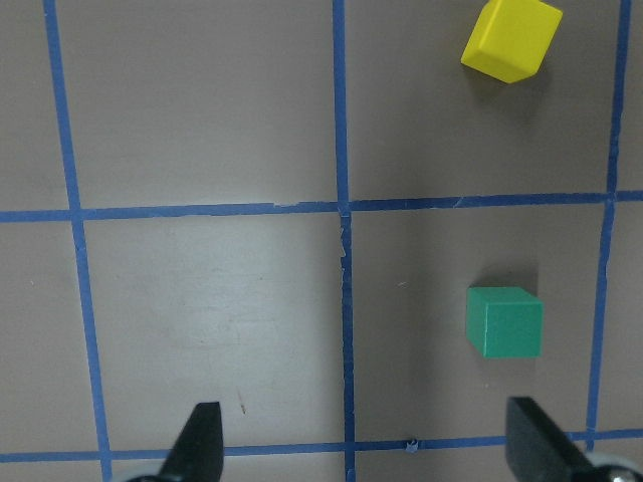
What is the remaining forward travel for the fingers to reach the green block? Close to 22.8 centimetres.
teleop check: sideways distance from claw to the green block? Best guess: 13.8 centimetres to the right.
